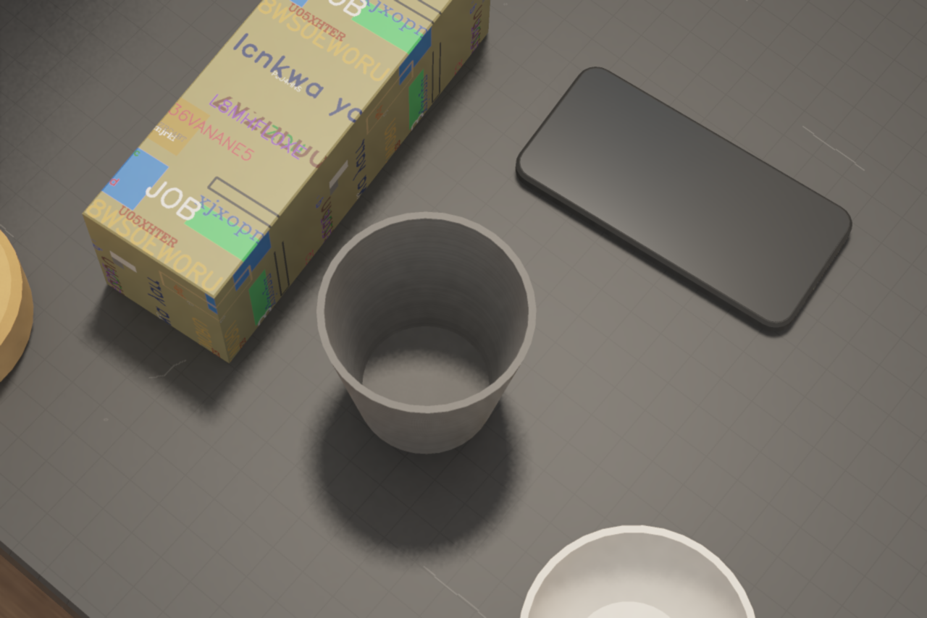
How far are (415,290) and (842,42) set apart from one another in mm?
252

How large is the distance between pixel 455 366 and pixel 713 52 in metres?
0.204

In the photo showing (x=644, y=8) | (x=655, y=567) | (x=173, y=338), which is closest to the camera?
(x=655, y=567)

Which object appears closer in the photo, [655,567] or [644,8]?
[655,567]

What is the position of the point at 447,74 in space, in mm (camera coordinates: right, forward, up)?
(-8, 921, 109)

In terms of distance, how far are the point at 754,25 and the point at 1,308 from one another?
37.7 cm

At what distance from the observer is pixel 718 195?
0.901 meters

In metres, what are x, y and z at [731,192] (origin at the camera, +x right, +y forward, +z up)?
(0.122, 0.902, 0.053)

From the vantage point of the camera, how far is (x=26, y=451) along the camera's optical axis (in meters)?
0.853

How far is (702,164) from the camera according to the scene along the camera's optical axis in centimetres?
90.7

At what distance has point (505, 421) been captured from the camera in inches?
34.00

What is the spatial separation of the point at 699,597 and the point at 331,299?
196 mm

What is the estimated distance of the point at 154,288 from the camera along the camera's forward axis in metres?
0.845

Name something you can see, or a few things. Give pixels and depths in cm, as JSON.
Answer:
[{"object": "phone", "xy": [684, 198], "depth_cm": 90.0}]

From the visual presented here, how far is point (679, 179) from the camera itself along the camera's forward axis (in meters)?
0.904

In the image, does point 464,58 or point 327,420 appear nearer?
point 327,420

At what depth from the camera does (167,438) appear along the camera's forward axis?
0.857m

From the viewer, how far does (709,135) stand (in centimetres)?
91.3
